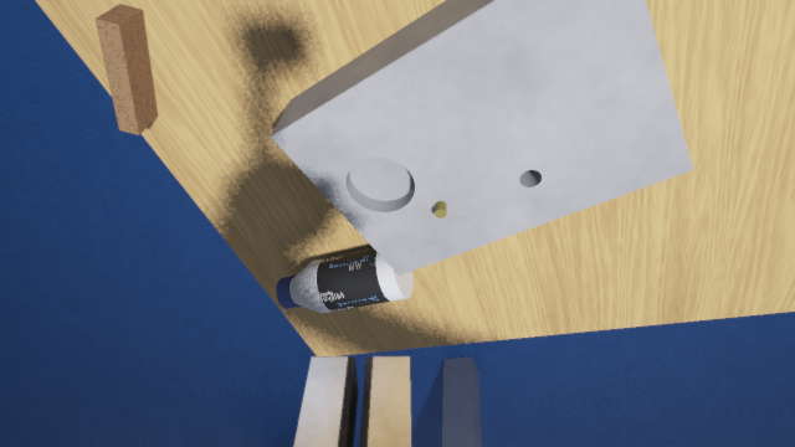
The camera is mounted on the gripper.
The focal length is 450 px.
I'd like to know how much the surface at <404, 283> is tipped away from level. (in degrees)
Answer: 89°
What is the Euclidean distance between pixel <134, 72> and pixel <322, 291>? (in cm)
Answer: 21.3 centimetres
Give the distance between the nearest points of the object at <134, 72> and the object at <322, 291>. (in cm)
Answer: 16.8 centimetres
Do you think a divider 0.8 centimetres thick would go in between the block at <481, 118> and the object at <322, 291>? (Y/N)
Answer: N
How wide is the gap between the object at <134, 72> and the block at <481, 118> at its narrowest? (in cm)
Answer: 9.7 centimetres
